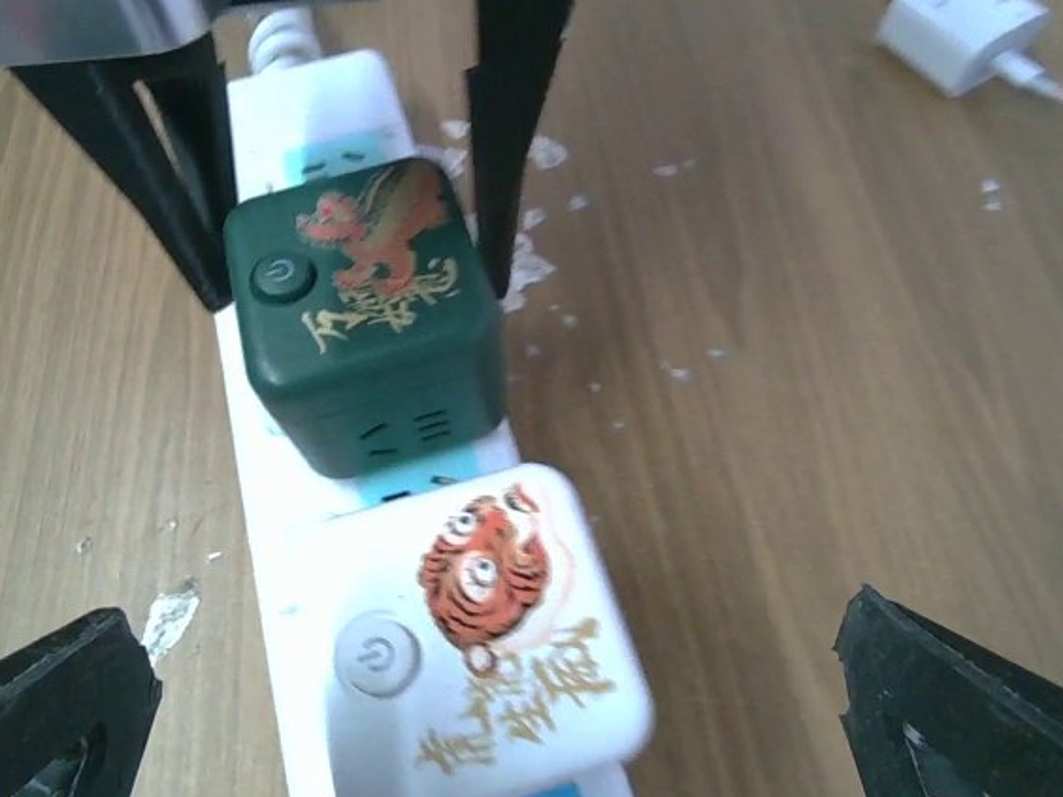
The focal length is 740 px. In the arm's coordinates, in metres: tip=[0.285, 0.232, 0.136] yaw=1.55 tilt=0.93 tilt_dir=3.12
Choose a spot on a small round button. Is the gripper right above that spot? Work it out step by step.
Small round button: at (377, 650)
Going straight down, the gripper lands at: (496, 678)
Gap right in the picture ≈ -0.020 m
Gap up in the picture ≈ 0.005 m
Picture right, in the arm's axes = (cos(yaw), sin(yaw)) = (cos(1.55), sin(1.55)) = (0.021, 1.000)
Picture up, in the arm's axes = (-sin(yaw), cos(yaw)) = (-1.000, 0.021)
Move = gap right × picture right + gap up × picture up = -0.020 × (0.021, 1.000) + 0.005 × (-1.000, 0.021) = (-0.005, -0.020) m
Goal = tip + move = (0.285, 0.232) + (-0.005, -0.020) = (0.280, 0.212) m
Length of the move = √((-0.005)² + (-0.020)²) = 0.021 m
Lined up (within 0.02 m)? 0.021 ≥ 0.02, so no
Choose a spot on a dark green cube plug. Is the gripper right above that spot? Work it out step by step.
Dark green cube plug: at (368, 311)
Going straight down, the gripper lands at: (496, 678)
Gap right in the picture ≈ -0.027 m
Gap up in the picture ≈ 0.073 m
Picture right, in the arm's axes = (cos(yaw), sin(yaw)) = (cos(1.55), sin(1.55)) = (0.021, 1.000)
Picture up, in the arm's axes = (-sin(yaw), cos(yaw)) = (-1.000, 0.021)
Move = gap right × picture right + gap up × picture up = -0.027 × (0.021, 1.000) + 0.073 × (-1.000, 0.021) = (-0.074, -0.025) m
Goal = tip + move = (0.285, 0.232) + (-0.074, -0.025) = (0.211, 0.207) m
Length of the move = √((-0.074)² + (-0.025)²) = 0.078 m
Lined up (within 0.02 m)? 0.078 ≥ 0.02, so no
